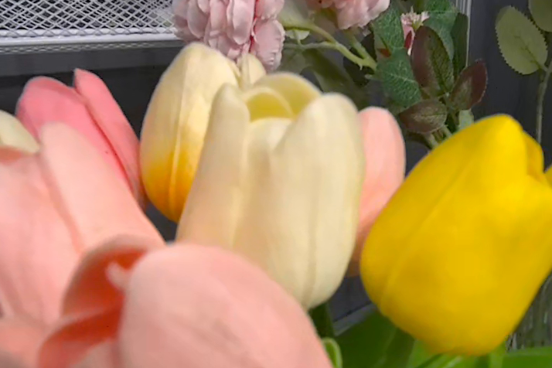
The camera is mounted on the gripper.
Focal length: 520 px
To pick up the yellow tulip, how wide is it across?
roughly 3 centimetres
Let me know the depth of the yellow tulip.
roughly 9 centimetres
